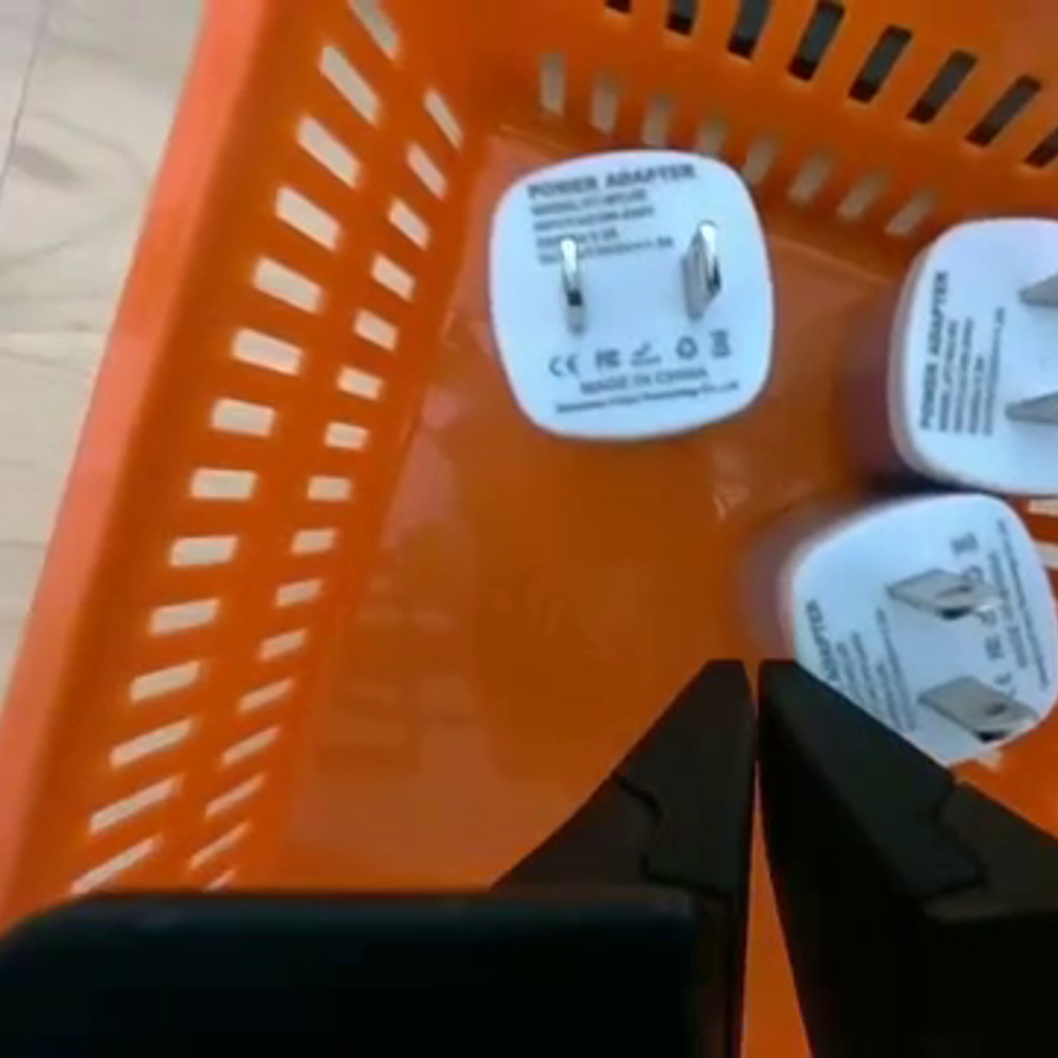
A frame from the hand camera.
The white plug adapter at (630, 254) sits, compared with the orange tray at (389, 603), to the right in the photo.
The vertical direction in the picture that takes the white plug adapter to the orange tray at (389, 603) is down.
